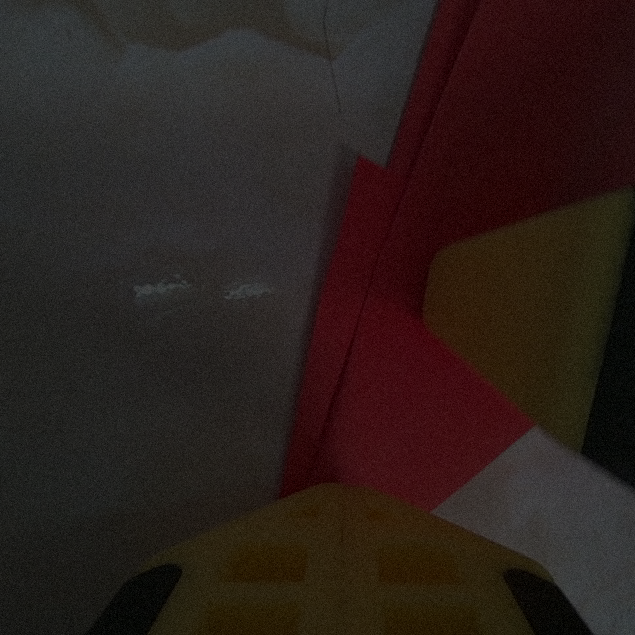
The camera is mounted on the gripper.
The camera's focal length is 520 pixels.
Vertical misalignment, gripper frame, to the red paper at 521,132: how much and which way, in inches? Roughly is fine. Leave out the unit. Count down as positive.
-2
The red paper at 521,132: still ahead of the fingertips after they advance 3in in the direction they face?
No.
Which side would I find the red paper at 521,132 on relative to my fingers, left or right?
right
